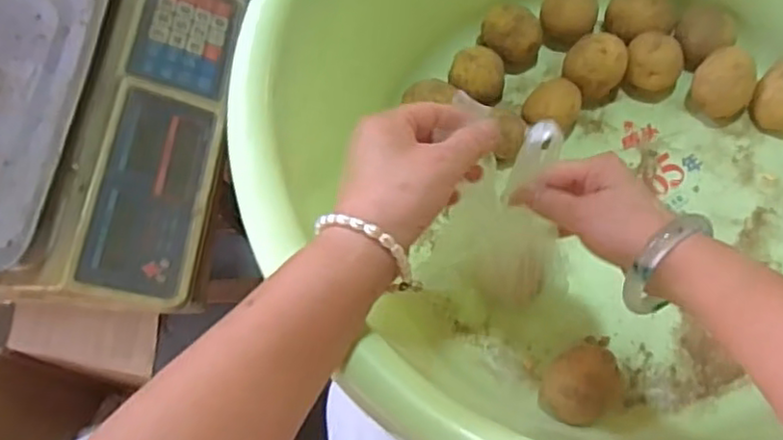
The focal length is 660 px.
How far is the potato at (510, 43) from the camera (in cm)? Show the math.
Edge pixels: (510, 4), (510, 73)
True size ≈ 7.2 cm
Size in pixels = 73 - 4 = 69 px
Depth = focal length * true size / size in pixels = 660 * 7.2 / 69 = 68.9 cm
